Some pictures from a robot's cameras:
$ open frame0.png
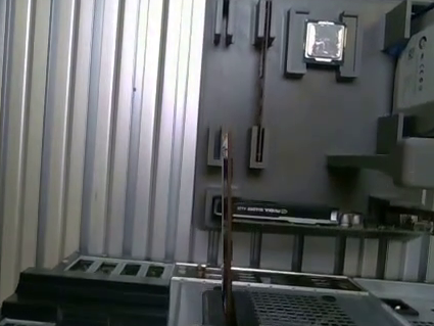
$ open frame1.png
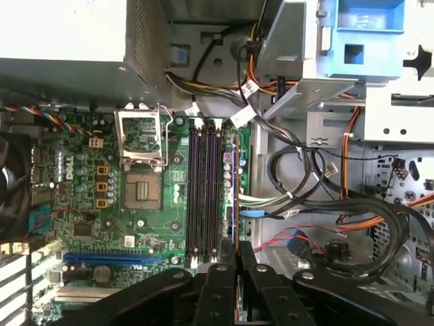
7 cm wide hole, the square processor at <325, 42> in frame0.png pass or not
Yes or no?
yes
